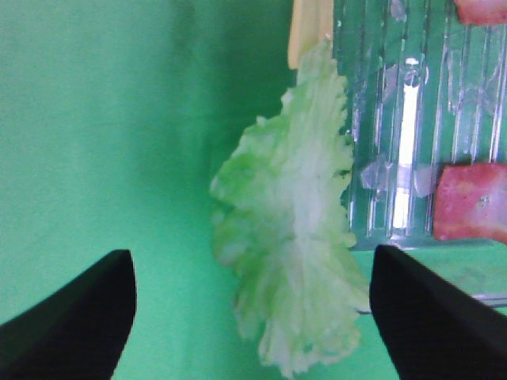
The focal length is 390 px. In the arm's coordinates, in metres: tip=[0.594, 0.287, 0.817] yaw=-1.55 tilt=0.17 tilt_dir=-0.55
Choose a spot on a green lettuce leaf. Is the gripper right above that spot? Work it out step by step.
Green lettuce leaf: pixel (283, 237)
Where the gripper would land: (251, 275)
Gap right in the image ≈ 0.011 m
Gap up in the image ≈ 0.008 m
Image right, in the arm's axes = (cos(yaw), sin(yaw)) = (cos(-1.55), sin(-1.55)) = (0.021, -1.000)
Image up, in the arm's axes = (-sin(yaw), cos(yaw)) = (1.000, 0.021)
Move = gap right × image right + gap up × image up = 0.011 × (0.021, -1.000) + 0.008 × (1.000, 0.021) = (0.008, -0.011) m
New position = tip + move = (0.594, 0.287) + (0.008, -0.011) = (0.602, 0.276) m
Length of the move = √(0.008² + (-0.011)²) = 0.014 m
Lined up (within 0.02 m)? 0.014 < 0.02, so yes
